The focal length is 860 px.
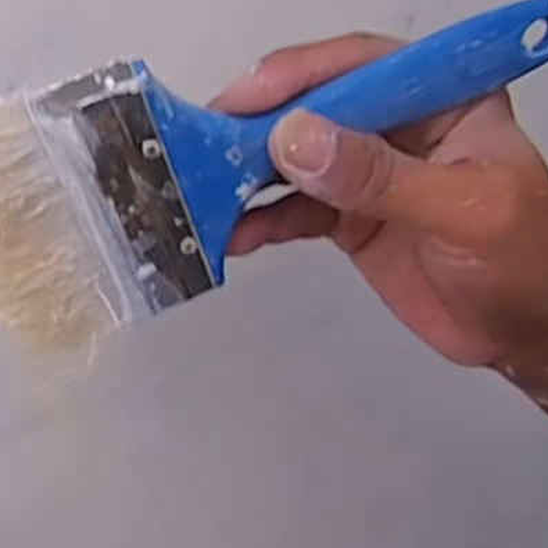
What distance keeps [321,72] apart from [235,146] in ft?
0.101

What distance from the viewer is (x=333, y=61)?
0.227 meters

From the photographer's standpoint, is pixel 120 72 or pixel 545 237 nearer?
pixel 120 72

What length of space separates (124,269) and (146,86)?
0.053 meters

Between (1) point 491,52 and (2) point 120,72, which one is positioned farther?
(1) point 491,52

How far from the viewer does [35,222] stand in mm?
213

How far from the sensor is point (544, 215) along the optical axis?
0.776 ft

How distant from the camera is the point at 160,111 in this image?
21.0 centimetres

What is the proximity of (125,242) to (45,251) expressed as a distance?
0.069 feet

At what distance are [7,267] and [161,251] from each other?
0.133ft

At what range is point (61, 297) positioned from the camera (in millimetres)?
229

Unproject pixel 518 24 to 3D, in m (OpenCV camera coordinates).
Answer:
(0.068, -0.069, 0.234)

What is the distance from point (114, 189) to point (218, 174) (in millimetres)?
28

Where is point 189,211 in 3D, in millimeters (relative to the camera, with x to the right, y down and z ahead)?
(-23, -17, 229)

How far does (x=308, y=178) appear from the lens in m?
0.222

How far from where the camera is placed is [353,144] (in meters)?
0.224

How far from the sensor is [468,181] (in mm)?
223

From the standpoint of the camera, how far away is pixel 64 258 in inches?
8.78

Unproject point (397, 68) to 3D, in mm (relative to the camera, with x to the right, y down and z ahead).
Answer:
(33, -56, 229)

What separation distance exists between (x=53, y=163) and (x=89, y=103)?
0.018 meters
